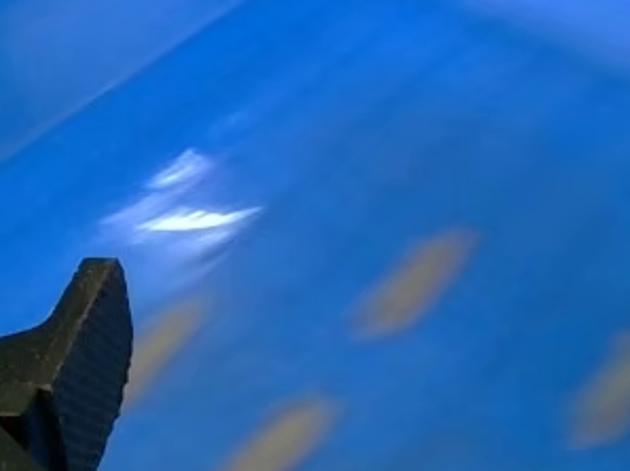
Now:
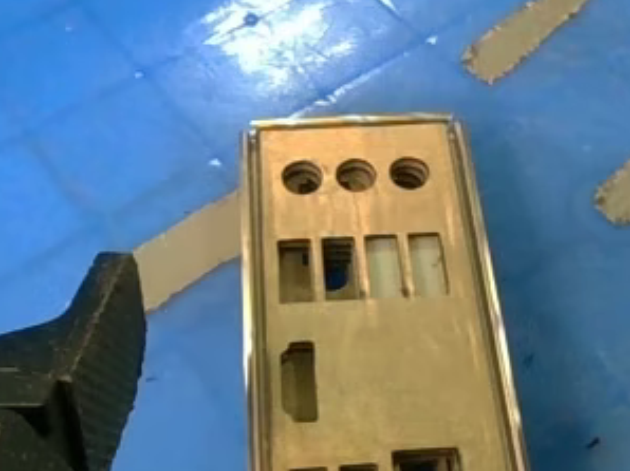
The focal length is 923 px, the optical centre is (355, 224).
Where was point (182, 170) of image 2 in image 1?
out of view
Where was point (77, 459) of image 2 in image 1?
on the gripper
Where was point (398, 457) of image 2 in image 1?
out of view
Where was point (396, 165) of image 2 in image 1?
out of view
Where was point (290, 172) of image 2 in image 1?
out of view
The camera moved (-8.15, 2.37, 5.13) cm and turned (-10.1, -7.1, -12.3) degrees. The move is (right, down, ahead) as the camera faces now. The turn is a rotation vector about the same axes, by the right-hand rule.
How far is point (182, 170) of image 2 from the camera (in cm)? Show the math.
Match in image 1: out of view, so can't triangulate
Depth by eye ≈ 20.1 cm
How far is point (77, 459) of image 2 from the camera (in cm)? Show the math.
Match in image 1: it moves with the camera, so can't triangulate
Depth by eye ≈ 12.1 cm
